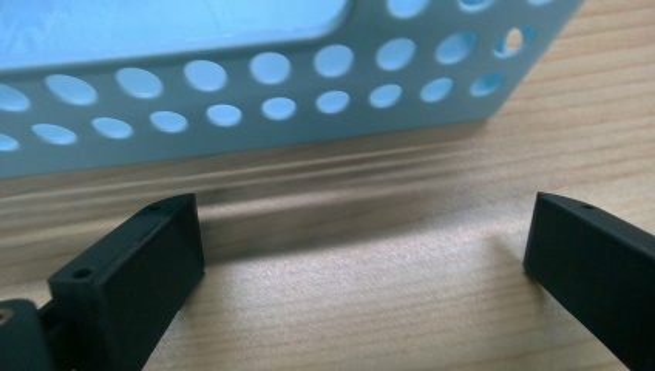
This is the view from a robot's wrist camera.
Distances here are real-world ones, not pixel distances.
<question>Distance between the point at (303,186) and the point at (145,201) please
Answer in a sentence.</question>
<answer>Between the point at (303,186) and the point at (145,201), the distance is 53 millimetres.</answer>
<question>Estimate depth: the point at (145,201). Answer in a sentence.</question>
<answer>Looking through the camera, the point at (145,201) is about 112 millimetres away.</answer>
<question>At what distance from the camera does the point at (456,25) appear? Answer in a sentence.</question>
<answer>In camera coordinates, the point at (456,25) has a depth of 75 millimetres.</answer>
<question>Find which of the point at (127,232) and the point at (536,90) lies farther from the camera. Answer in a sentence.</question>
<answer>In this photo, of the point at (127,232) and the point at (536,90), the more distant one is the point at (536,90).</answer>
<question>What distance separates the point at (281,350) from the camera? Answer in a sentence.</question>
<answer>The z-distance from the camera to the point at (281,350) is 92 millimetres.</answer>
